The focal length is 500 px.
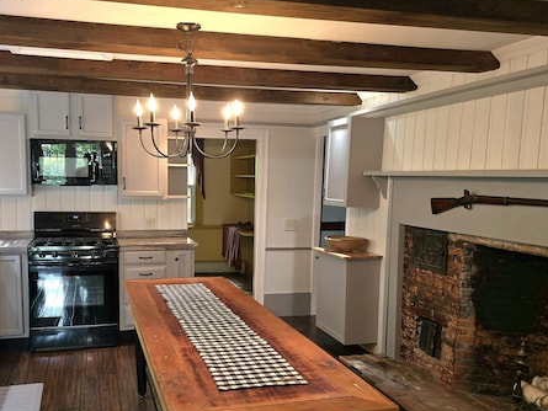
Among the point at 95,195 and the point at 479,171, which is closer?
the point at 479,171

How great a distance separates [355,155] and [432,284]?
1.30 meters

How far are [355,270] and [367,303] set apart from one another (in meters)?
0.34

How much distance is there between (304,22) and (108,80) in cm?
221

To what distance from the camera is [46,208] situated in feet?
15.7

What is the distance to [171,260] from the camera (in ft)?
15.4

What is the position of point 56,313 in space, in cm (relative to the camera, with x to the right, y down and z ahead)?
(-194, 96, 429)

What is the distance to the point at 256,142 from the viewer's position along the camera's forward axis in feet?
18.5

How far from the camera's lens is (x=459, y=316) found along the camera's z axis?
372 cm

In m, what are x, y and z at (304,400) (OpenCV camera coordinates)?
(0.10, 0.66, 1.66)

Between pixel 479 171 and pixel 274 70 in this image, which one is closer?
pixel 479 171

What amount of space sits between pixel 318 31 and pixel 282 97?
1.75 m

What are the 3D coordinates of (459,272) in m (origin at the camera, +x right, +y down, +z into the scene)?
(1.34, 0.49, 3.72)

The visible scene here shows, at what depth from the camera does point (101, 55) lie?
3263 mm

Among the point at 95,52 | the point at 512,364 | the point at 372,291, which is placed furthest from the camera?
the point at 372,291

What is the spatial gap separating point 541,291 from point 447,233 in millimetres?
746

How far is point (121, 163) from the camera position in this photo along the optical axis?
474cm

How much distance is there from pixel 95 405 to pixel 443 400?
8.04ft

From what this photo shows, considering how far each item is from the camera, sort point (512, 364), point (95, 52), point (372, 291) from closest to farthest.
point (95, 52)
point (512, 364)
point (372, 291)

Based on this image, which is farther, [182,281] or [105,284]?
[105,284]

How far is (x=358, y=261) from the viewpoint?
4.53 meters

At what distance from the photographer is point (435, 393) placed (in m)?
3.70

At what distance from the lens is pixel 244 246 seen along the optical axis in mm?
7238
